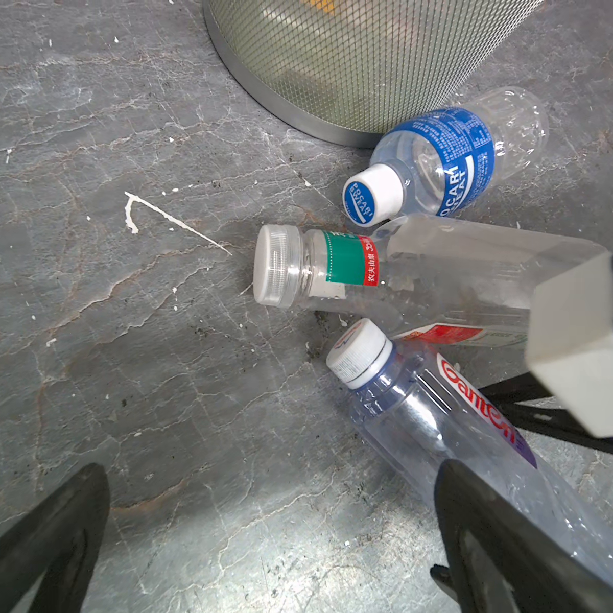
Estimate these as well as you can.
[request] Seen from the wrist camera, should the robot steer its gripper left or right to retreat from the blue-labelled bottle at <456, 149>?
[reply] Left
[request] Treating the picture as a map oriented with north at the top, which is further south: the blue-labelled bottle at <456, 149> or the bird-labelled bottle at <443, 277>?
[reply] The bird-labelled bottle
[request] Swinging the camera to the left, is the blue-labelled bottle at <456, 149> lost from view earlier or later than the middle of the current shot?
[reply] Earlier
